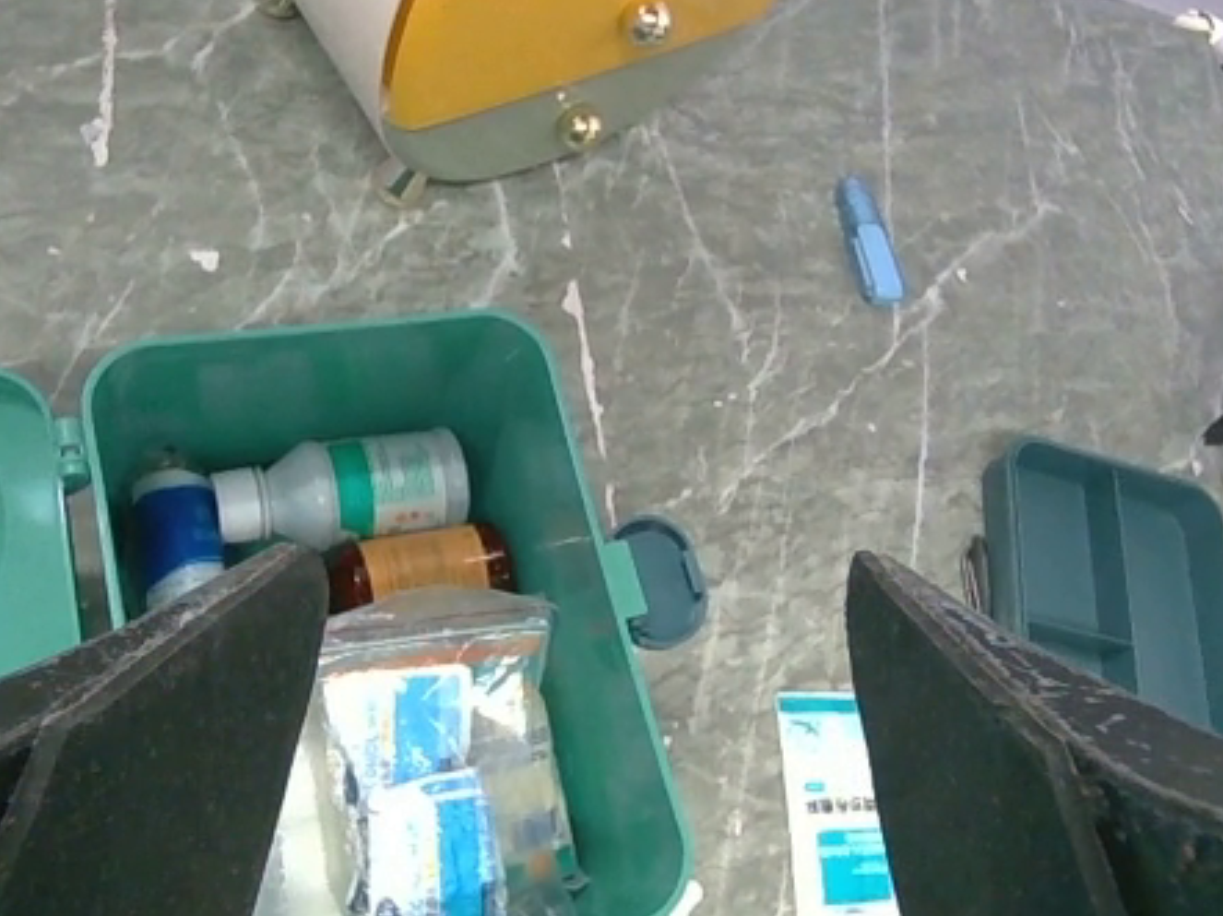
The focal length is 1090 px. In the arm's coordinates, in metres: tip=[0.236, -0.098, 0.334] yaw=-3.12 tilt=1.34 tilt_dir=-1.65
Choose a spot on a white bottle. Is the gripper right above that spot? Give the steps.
White bottle: pixel (336, 491)
Where the gripper would land: (358, 800)
Offset right in the image ≈ -0.017 m
Offset up in the image ≈ 0.119 m
Image right, in the arm's axes = (cos(yaw), sin(yaw)) = (cos(-3.12), sin(-3.12)) = (-1.000, -0.022)
Image up, in the arm's axes = (-sin(yaw), cos(yaw)) = (0.022, -1.000)
Move = offset right * image right + offset up * image up = -0.017 * (-1.000, -0.022) + 0.119 * (0.022, -1.000) = (0.020, -0.119) m
New position = tip + move = (0.236, -0.098) + (0.020, -0.119) = (0.256, -0.217) m
Distance to move = sqrt(0.020^2 + (-0.119)^2) = 0.121 m
Lined up (within 0.02 m)? 0.121 >= 0.02, so no
